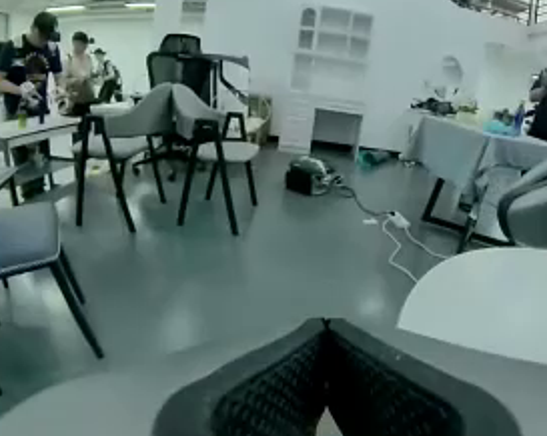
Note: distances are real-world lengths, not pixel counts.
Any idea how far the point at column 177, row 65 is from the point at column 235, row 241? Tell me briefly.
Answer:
Close to 1.61 metres.
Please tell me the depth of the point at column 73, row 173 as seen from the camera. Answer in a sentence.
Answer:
It's roughly 2.71 metres from the lens.
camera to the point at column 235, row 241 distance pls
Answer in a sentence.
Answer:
Its depth is about 1.86 metres.
